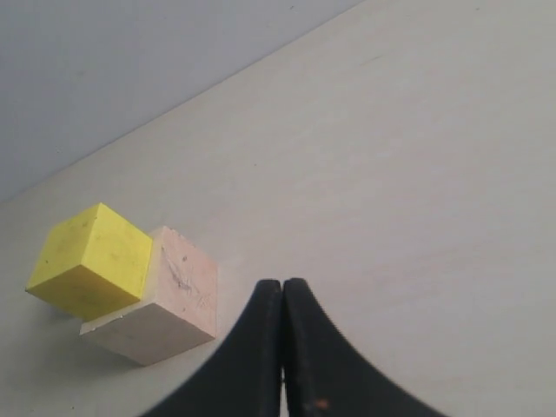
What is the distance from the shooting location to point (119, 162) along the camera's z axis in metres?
0.694

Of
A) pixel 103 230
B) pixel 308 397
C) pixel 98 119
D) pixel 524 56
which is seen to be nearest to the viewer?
pixel 308 397

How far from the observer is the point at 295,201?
422 mm

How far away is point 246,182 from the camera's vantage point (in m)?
0.483

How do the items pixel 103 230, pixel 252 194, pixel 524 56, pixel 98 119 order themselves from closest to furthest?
pixel 103 230 < pixel 524 56 < pixel 252 194 < pixel 98 119

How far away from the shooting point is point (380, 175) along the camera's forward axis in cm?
38.3

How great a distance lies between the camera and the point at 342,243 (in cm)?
36.1

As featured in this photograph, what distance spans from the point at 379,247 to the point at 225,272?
0.509 ft

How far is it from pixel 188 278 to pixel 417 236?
199mm

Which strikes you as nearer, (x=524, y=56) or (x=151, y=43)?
(x=524, y=56)

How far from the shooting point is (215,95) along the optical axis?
25.64 inches

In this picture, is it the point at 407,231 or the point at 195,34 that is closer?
the point at 407,231

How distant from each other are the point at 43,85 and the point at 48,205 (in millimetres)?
203

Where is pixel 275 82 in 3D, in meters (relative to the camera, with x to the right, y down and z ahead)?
(-0.001, -0.148, 0.579)

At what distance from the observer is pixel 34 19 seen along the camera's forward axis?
23.38 inches

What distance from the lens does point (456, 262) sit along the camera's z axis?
0.981 ft

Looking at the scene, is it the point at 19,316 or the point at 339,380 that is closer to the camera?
the point at 339,380

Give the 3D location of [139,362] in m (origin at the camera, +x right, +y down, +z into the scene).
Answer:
(-0.125, 0.157, 0.395)

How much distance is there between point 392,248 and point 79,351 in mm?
352

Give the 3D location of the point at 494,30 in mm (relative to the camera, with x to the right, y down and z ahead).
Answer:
(209, -154, 413)

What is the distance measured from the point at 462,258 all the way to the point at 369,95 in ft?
0.719

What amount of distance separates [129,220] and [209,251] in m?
0.178

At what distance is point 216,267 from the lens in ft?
1.399
